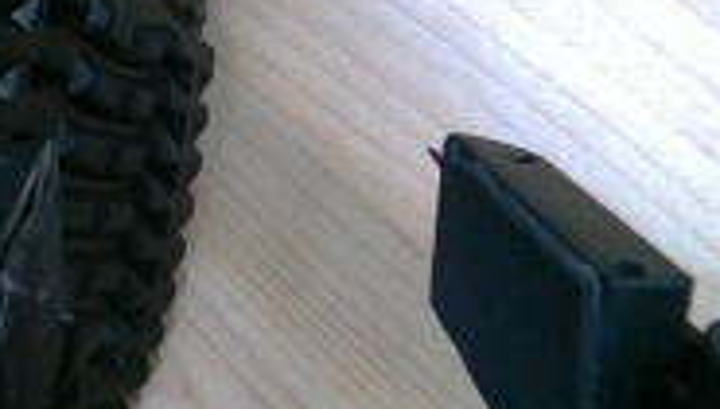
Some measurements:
Question: Camera distance of point column 169, row 126?
Answer: 0.155 m.

Question: How far away does point column 371, row 395 sit from the point where this was shot?
Answer: 0.179 m.

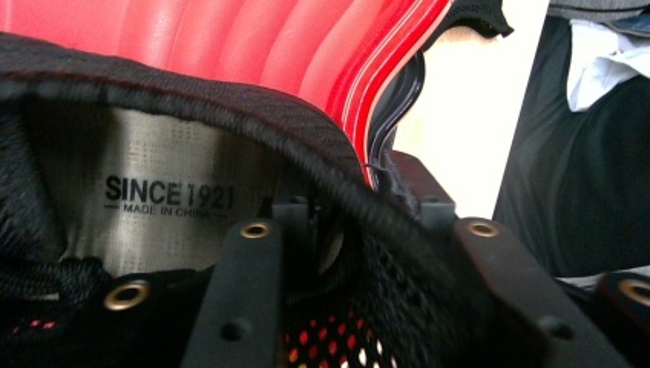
Question: Camera distance of point column 431, row 167?
Answer: 0.454 m.

Question: How far away does point column 613, row 157 sit from the point where this was shot?
Answer: 0.406 m.

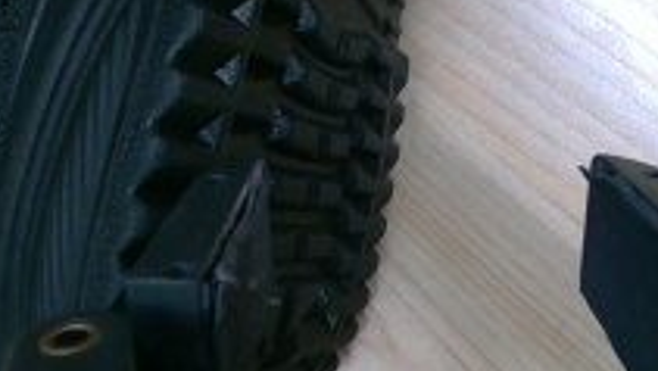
Question: Camera distance of point column 98, row 294?
Answer: 0.095 m.

Question: How far away does point column 522, row 350 sit from the point where this was shot?
Answer: 0.163 m.

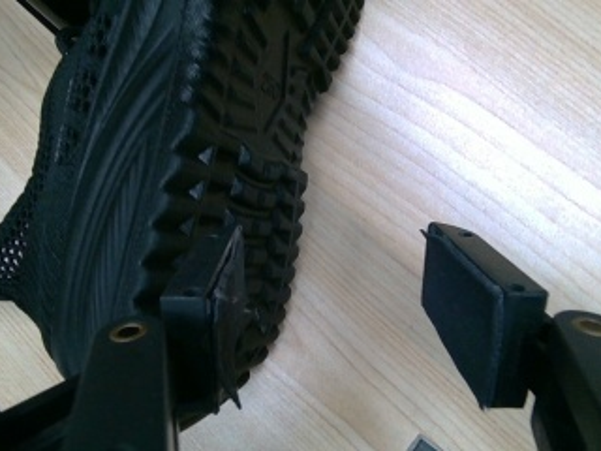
Question: Camera distance of point column 102, row 271?
Answer: 0.102 m.

Question: How far away does point column 57, row 247 sit from the point where this was shot?
Answer: 0.115 m.

